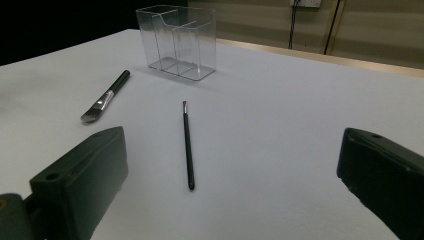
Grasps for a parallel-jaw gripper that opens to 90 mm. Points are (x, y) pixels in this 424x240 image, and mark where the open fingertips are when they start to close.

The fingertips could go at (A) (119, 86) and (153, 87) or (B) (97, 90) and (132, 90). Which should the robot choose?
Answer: B

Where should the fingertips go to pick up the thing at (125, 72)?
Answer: [[86, 102], [128, 94]]

